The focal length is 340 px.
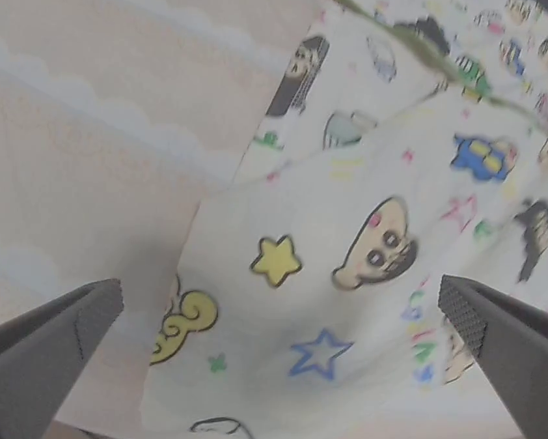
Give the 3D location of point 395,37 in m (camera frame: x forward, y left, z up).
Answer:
(0.216, -0.092, 0.131)

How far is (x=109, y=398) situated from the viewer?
0.134 meters

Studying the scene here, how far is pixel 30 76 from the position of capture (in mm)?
137

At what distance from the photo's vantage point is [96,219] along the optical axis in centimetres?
13.7

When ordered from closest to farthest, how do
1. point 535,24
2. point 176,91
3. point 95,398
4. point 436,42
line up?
point 95,398 → point 176,91 → point 436,42 → point 535,24

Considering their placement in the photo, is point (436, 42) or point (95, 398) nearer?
point (95, 398)

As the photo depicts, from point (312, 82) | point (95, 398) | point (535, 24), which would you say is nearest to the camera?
point (95, 398)

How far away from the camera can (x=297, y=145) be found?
0.577 feet

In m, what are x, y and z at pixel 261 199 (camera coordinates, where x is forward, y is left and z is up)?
(0.162, 0.006, 0.009)

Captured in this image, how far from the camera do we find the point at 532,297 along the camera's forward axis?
0.199 m

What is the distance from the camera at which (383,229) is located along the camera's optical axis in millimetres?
174

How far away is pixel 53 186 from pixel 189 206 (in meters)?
0.061

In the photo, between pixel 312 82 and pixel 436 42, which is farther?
pixel 436 42

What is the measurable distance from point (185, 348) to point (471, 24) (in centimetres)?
34.9

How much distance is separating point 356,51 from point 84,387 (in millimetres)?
242

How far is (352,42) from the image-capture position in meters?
0.207

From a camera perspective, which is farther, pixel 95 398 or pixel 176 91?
pixel 176 91

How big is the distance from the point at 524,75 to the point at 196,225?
33.4 centimetres

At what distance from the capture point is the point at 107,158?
0.468ft

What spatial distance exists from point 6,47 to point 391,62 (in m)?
0.242

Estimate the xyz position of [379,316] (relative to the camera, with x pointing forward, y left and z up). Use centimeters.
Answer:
(16.5, -5.1, -4.9)

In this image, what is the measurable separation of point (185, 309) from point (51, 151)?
0.091m

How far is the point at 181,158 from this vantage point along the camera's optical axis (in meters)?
0.154
